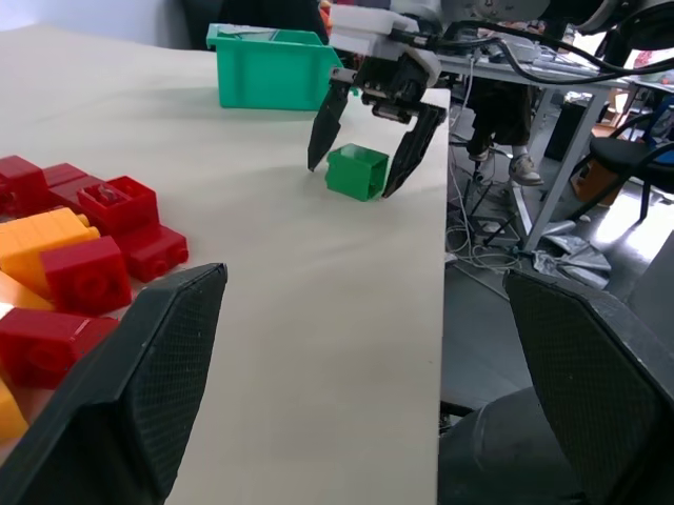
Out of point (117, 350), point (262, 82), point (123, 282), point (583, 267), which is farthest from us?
point (583, 267)

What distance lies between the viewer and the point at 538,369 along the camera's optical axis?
0.09 m

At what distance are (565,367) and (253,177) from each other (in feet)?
0.97

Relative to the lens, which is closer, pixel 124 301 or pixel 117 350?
pixel 117 350

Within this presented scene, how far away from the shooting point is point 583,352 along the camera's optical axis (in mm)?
72

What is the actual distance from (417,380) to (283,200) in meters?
0.18

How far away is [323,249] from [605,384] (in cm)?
20.3

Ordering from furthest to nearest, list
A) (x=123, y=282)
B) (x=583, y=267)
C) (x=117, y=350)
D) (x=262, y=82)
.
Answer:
1. (x=583, y=267)
2. (x=262, y=82)
3. (x=123, y=282)
4. (x=117, y=350)

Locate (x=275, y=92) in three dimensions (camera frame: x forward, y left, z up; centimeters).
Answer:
(47.0, 7.0, 18.4)

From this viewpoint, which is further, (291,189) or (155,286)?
(291,189)

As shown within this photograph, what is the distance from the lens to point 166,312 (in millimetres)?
69

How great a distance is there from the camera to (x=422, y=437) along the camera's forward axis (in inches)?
6.19

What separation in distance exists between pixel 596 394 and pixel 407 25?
10.84 inches

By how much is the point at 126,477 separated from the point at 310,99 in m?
0.48

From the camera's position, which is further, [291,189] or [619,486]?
[291,189]

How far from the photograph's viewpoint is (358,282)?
0.775ft

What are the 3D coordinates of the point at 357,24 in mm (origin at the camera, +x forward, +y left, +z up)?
(276, -14, 154)

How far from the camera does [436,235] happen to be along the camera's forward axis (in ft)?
0.95

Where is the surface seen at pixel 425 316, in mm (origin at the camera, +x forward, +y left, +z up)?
(217, -46, -33)

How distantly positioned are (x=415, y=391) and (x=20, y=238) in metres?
0.19

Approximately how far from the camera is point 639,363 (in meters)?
0.06

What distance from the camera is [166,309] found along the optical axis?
2.75 inches

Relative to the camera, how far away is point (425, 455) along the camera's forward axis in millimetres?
151
